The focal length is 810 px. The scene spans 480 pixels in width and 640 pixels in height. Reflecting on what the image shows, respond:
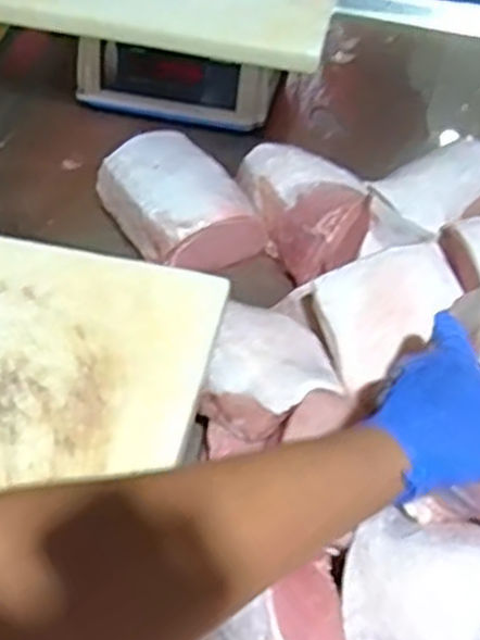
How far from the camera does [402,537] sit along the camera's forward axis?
1.766 feet

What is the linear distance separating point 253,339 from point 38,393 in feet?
0.64

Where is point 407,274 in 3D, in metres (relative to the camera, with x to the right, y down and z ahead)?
(0.134, -0.037, 0.655)

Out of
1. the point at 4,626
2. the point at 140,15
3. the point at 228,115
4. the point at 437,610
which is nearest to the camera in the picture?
the point at 4,626

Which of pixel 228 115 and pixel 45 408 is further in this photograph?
pixel 228 115

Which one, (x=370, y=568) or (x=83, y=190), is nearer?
(x=370, y=568)

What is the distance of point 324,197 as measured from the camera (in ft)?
2.68

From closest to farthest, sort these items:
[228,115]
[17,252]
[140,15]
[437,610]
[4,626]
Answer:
[4,626] < [437,610] < [17,252] < [140,15] < [228,115]

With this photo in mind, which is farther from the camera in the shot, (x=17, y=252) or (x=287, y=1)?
(x=287, y=1)

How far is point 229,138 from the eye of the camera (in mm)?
970

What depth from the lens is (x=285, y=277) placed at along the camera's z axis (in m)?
0.86

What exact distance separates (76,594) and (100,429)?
212mm

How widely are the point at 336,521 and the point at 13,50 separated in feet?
2.67

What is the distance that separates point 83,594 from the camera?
0.31 meters

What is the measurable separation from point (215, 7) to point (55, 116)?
9.62 inches

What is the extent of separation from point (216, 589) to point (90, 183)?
2.081 feet

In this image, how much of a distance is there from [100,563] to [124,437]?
20.2cm

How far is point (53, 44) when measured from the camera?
0.99 metres

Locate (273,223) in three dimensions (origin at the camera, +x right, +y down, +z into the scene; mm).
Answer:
(34, -100, 836)

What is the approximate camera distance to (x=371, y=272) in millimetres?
669

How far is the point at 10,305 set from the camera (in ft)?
1.91

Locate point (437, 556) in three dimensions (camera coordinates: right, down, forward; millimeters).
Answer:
(122, 147, 516)

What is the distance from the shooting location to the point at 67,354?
1.814ft
